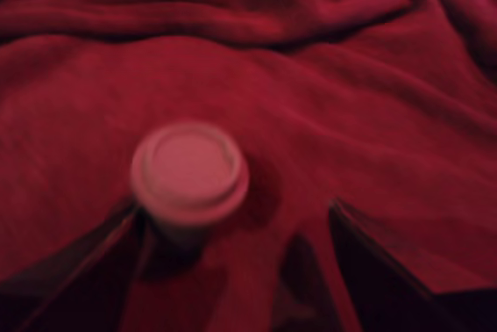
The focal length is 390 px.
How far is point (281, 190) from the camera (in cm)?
16.2
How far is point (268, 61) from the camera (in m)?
0.22
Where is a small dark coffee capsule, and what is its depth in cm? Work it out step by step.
Location: (188, 175)
Endpoints: (137, 200), (240, 149)
Apparent size = sqrt((240 - 137)**2 + (200 - 149)**2) = 115 px
True size ~ 3.5 cm
Distance from the camera = focal length * true size / apparent size = 390 * 3.5 / 115 = 11.9 cm
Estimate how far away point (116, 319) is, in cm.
10.5
